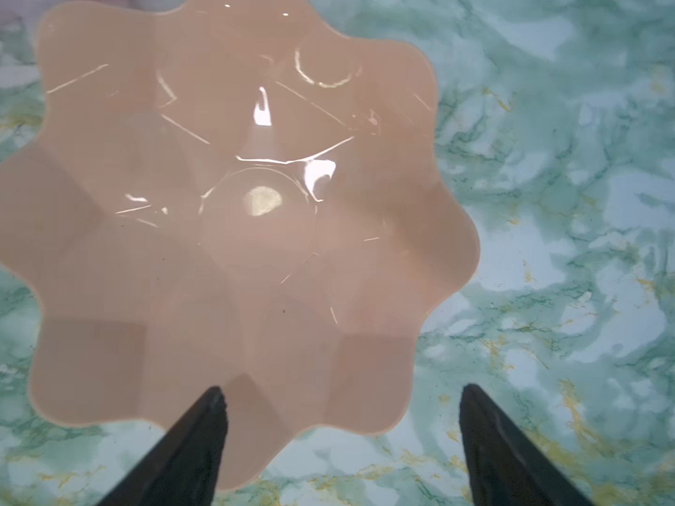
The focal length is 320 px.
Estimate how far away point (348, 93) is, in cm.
18.4
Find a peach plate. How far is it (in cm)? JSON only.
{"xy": [232, 228], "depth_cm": 21.4}
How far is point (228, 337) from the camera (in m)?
0.207
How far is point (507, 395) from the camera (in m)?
0.245
